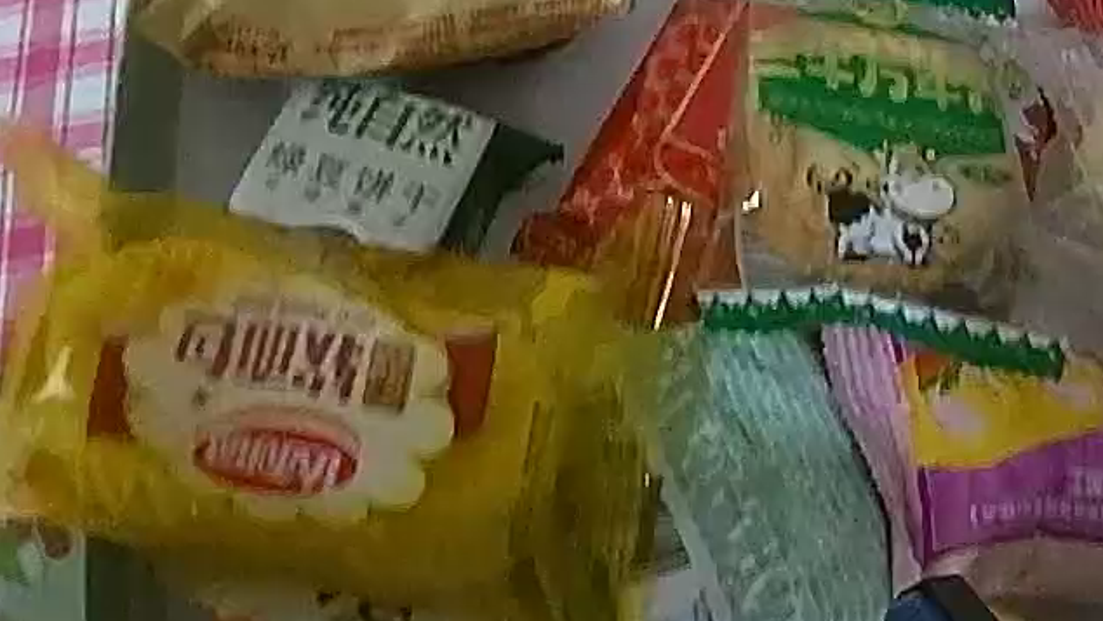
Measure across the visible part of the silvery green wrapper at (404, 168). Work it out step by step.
Physical span ≈ 5.0 cm
Opposite edges: (263, 139), (513, 192)
Span in the image = √((513 - 263)² + (192 - 139)²) = 256 px
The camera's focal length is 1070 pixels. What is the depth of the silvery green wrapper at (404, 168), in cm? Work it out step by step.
Distance from the camera = focal length × physical span / span in the image = 1070 × 5.0 / 256 = 20.9 cm
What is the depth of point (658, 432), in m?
0.166
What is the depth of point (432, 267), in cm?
15.0
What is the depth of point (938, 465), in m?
0.154
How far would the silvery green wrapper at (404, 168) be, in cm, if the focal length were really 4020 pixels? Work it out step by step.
Distance from the camera = focal length × physical span / span in the image = 4020 × 5.0 / 256 = 78.5 cm
